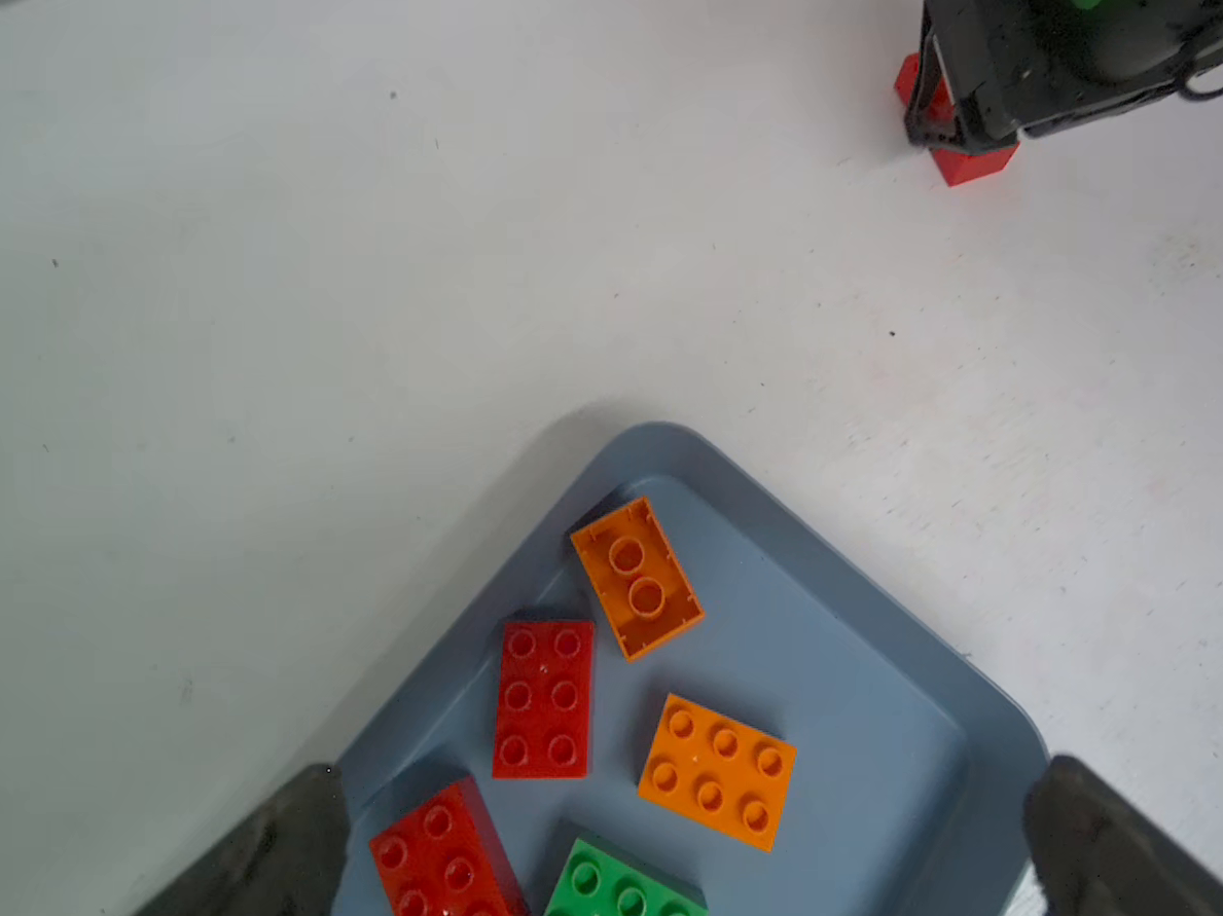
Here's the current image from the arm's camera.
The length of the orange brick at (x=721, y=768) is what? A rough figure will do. 5 centimetres
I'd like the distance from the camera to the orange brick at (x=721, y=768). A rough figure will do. 24 centimetres
